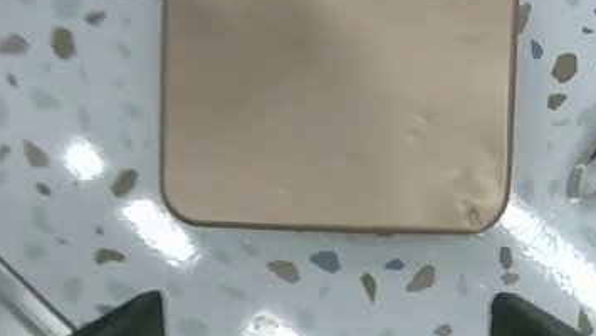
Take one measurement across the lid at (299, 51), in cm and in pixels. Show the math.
Physical size ≈ 17.9 cm
Edge pixels: (164, 49), (514, 55)
Size in pixels = √((514 − 164)² + (55 − 49)²) = 350 px
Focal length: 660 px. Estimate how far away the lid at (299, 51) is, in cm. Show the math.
Distance = focal length × physical size ÷ size in pixels = 660 × 17.9 ÷ 350 = 33.8 cm
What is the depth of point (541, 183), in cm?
39.9
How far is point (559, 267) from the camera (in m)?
0.399
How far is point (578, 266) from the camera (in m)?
0.398
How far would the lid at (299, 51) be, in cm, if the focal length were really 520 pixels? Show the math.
Distance = focal length × physical size ÷ size in pixels = 520 × 17.9 ÷ 350 = 26.6 cm
